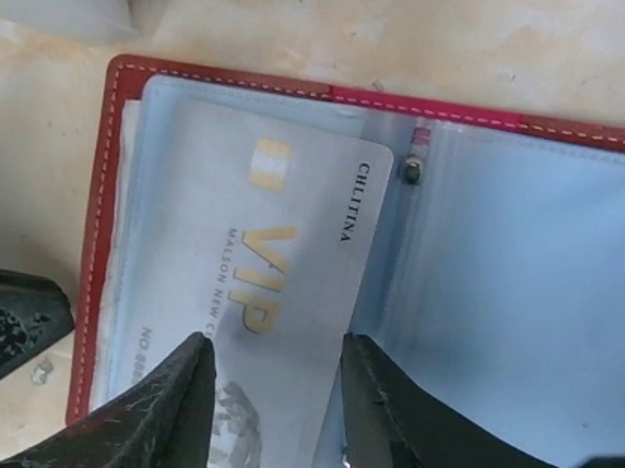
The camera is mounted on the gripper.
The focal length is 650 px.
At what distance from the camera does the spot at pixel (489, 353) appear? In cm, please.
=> Looks like 14.4 cm.
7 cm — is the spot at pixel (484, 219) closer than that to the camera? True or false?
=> False
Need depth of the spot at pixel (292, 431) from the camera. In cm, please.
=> Roughly 15.4 cm.
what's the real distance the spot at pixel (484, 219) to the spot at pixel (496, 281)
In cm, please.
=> Roughly 1.4 cm in a straight line.
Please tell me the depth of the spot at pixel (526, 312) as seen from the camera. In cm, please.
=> Roughly 14.1 cm from the viewpoint.
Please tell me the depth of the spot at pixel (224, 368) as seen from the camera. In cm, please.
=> I'd estimate 15.6 cm.
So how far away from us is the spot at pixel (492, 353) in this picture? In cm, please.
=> Close to 14.4 cm.
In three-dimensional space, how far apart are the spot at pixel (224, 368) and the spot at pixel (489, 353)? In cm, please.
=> It's about 6.2 cm.
